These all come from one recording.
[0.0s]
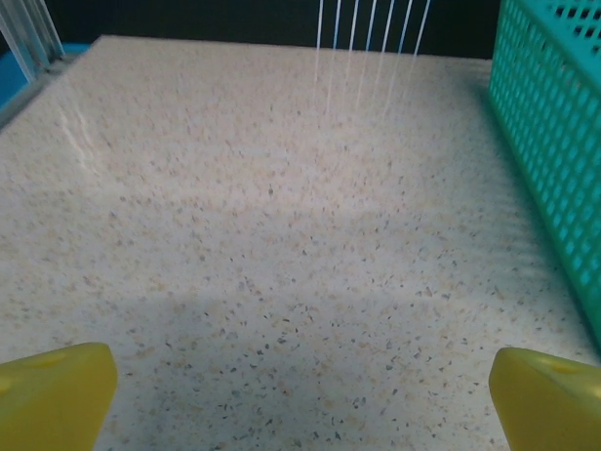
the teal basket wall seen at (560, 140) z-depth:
21.6 centimetres
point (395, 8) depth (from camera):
39.7 centimetres
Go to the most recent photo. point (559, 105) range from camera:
21.5 centimetres
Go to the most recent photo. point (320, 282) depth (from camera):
21.3 centimetres
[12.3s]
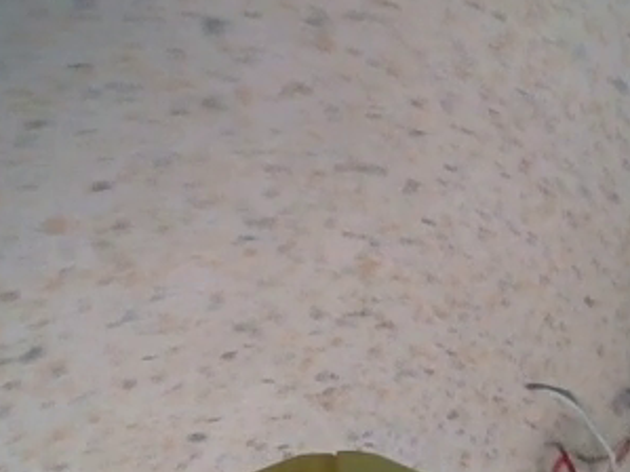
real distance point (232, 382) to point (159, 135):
6.2 centimetres
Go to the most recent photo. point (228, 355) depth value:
19.1 centimetres
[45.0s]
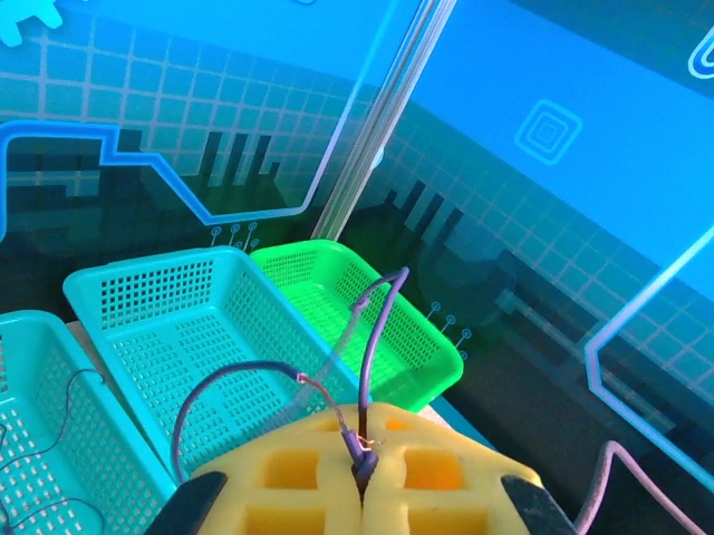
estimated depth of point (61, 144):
44.3 centimetres
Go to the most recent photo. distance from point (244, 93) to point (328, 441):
56.9 centimetres
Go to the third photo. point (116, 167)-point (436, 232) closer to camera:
point (116, 167)
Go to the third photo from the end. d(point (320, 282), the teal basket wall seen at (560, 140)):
15.9 centimetres
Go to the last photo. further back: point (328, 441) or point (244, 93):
point (244, 93)
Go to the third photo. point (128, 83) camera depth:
45.2 centimetres
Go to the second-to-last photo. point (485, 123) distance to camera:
22.8 centimetres
